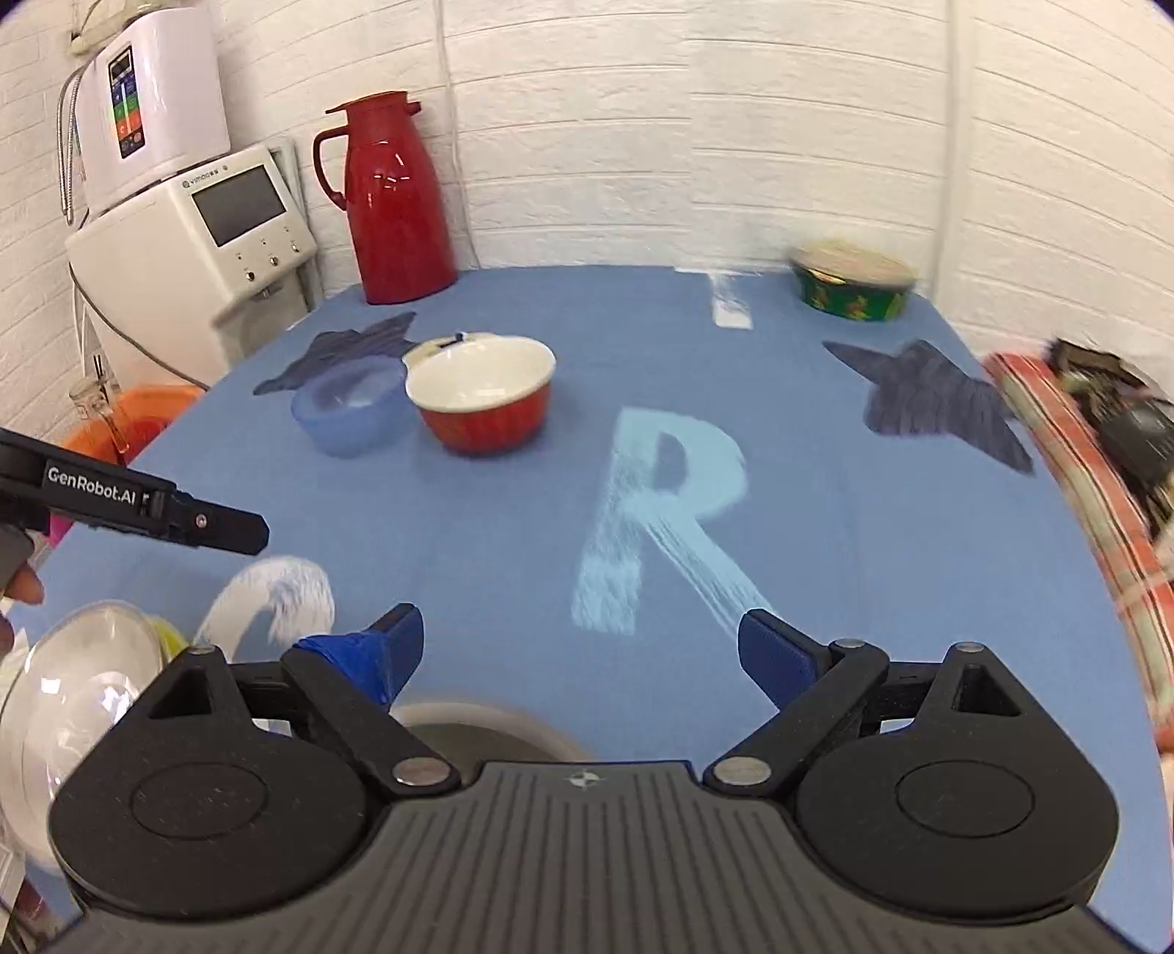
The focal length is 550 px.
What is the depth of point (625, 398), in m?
0.439
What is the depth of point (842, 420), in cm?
39.6
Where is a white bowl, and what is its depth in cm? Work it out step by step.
Location: (486, 372)
Opposite edges: (405, 385), (554, 364)
Apparent span = √((554 − 405)² + (385 − 364)²) = 150 px
True span ≈ 10.9 cm
Depth = focal length × true span / apparent span = 550 × 10.9 / 150 = 40.0 cm
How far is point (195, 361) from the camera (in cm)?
69.2
